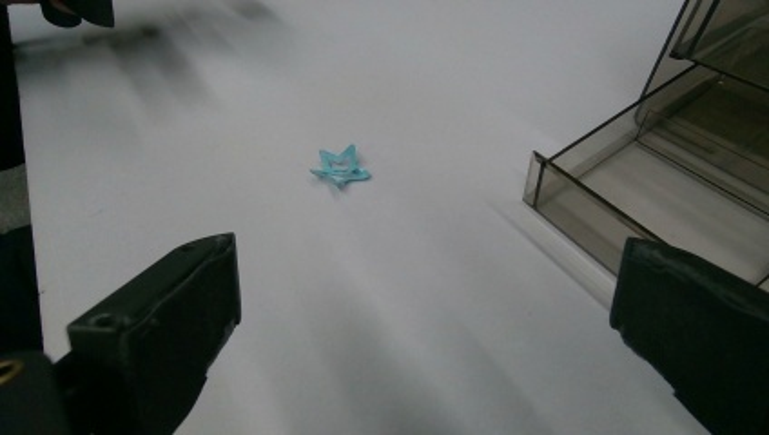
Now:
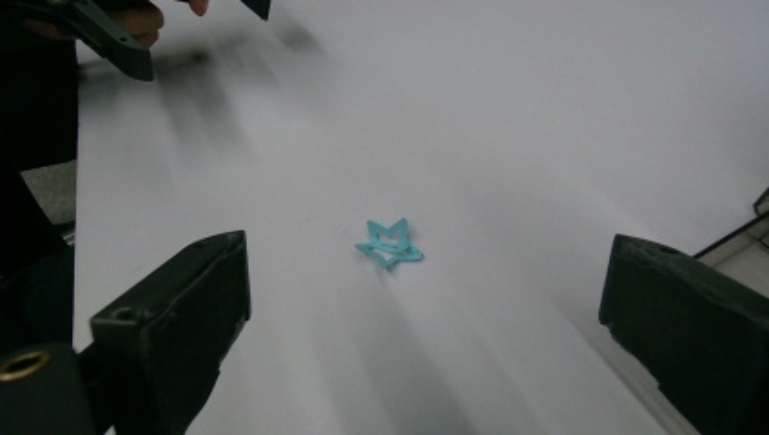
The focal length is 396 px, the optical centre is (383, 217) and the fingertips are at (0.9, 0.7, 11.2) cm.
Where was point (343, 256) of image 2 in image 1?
[299, 182]
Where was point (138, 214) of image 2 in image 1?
[97, 167]
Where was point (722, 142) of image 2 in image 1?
[611, 76]
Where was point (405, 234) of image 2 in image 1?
[354, 159]
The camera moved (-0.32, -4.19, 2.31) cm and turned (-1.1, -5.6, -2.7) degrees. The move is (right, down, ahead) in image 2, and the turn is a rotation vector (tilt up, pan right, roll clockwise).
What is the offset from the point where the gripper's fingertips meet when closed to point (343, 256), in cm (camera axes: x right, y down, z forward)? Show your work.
Match in image 1: (299, 182)
Lens distortion: small
With the camera's turn undone = (299, 182) rotated by (1.1, 5.6, 2.7) degrees = (340, 172)
Disparity in y = 172 - 256 = -84 px
Pixels from centre = 172 - 217 = -45 px
Depth = (focal length × move down - pixels from centre × move ahead) / disparity = (396 × (-4.19) - (-45) × 2.31) / (-84) = (-1659.24 - (-103.95)) / (-84) = -1555.29 / (-84) = 18.5 cm
Right of the camera = (x - centre x) × depth / focal length = (343 - 383) × 18.5 / 396 = -1.9 cm
Down from the camera = (y - centre y) × depth / focal length = (256 - 217) × 18.5 / 396 = 1.8 cm
From the fingertips = (right, down, depth) - fingertips = (-1.9, 1.8, 18.5) - (0.9, 0.7, 11.2) = (-2.8, 1.1, 7.3) cm
Between the fingers? no
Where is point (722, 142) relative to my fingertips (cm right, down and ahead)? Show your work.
Match in image 1: (611, 76)
Lens distortion: small
With the camera's turn undone = (611, 76) rotated by (1.1, 5.6, 2.7) degrees = (675, 70)
Disparity in y = 70 - 142 = -72 px
Pixels from centre = 70 - 217 = -147 px
Depth = (focal length × move down - pixels from centre × move ahead) / disparity = (396 × (-4.19) - (-147) × 2.31) / (-72) = (-1659.24 - (-339.57)) / (-72) = -1319.67 / (-72) = 18.3 cm
Right of the camera = (x - centre x) × depth / focal length = (722 - 383) × 18.3 / 396 = 15.7 cm
Down from the camera = (y - centre y) × depth / focal length = (142 - 217) × 18.3 / 396 = -3.5 cm
From the fingertips = (right, down, depth) - fingertips = (15.7, -3.5, 18.3) - (0.9, 0.7, 11.2) = (14.8, -4.2, 7.1) cm
Between the fingers? no
